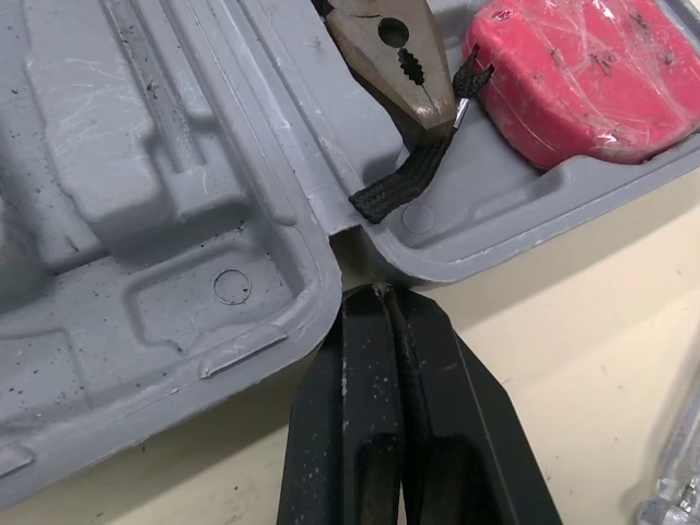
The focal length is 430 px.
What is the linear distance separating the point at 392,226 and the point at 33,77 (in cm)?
7.7

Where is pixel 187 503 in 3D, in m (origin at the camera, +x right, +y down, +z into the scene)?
(-0.032, 0.047, 0.082)

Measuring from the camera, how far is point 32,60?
8.2 cm

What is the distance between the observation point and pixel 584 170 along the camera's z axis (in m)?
0.100

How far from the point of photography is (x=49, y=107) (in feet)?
0.262

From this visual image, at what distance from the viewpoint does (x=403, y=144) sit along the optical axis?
0.095 metres

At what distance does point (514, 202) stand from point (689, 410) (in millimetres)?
70

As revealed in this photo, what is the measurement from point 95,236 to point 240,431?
0.158 feet

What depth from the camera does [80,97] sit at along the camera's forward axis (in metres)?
0.081

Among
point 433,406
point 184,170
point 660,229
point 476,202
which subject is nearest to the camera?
point 433,406

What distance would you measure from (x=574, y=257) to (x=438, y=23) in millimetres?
71

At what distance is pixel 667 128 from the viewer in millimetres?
103

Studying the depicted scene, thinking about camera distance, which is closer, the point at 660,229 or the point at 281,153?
the point at 281,153

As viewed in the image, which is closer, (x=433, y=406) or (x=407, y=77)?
(x=433, y=406)

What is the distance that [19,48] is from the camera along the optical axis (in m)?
0.087

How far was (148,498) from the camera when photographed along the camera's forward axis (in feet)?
0.268

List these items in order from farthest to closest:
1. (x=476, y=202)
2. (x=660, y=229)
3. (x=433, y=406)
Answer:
(x=660, y=229) > (x=476, y=202) > (x=433, y=406)

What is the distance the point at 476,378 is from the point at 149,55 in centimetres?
9.2

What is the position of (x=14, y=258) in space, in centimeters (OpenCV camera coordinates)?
(-5.9, -0.1, 7.3)

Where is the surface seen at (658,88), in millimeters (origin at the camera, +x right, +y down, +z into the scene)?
(78, -45, 107)

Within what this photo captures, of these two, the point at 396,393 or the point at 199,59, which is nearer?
the point at 396,393

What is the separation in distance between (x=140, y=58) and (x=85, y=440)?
0.075 metres

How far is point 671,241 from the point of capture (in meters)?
0.126
